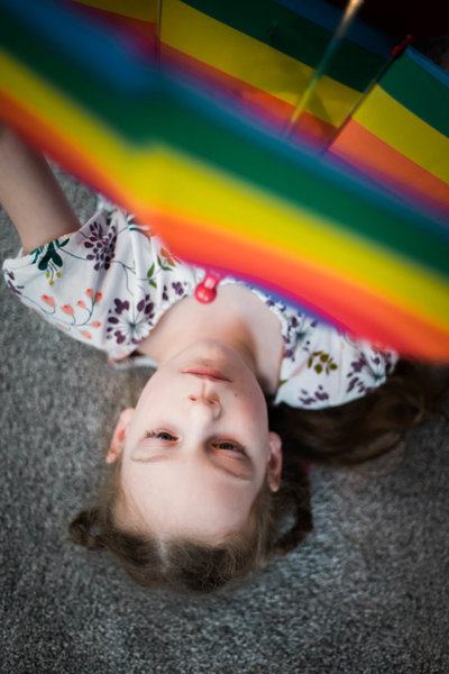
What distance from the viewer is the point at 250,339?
638mm

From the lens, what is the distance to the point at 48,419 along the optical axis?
71cm

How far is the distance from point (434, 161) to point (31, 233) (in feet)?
1.27

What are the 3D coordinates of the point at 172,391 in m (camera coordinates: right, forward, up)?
(-0.05, 0.52, -0.05)

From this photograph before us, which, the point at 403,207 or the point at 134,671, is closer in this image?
the point at 403,207

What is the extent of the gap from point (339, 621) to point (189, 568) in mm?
251

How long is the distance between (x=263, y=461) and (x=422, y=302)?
0.77 feet

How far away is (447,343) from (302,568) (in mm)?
345

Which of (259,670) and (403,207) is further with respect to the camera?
(259,670)

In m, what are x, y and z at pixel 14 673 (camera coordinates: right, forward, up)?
(-0.25, 0.62, -0.39)

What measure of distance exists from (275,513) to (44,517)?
295 millimetres

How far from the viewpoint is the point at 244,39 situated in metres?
0.38

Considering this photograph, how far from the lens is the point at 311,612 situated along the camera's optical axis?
0.68 metres

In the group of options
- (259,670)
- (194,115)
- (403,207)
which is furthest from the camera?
(259,670)

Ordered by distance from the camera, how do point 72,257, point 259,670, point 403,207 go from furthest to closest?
point 259,670
point 72,257
point 403,207

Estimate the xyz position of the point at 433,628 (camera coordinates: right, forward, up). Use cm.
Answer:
(27, 69, -38)

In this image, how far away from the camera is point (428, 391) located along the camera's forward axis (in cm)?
75

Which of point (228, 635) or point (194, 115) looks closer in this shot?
point (194, 115)

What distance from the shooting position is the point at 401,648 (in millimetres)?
675

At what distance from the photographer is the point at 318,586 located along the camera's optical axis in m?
0.70

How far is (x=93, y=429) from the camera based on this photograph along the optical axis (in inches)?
28.1

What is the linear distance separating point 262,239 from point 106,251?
0.21m

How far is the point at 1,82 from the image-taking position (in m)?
0.34
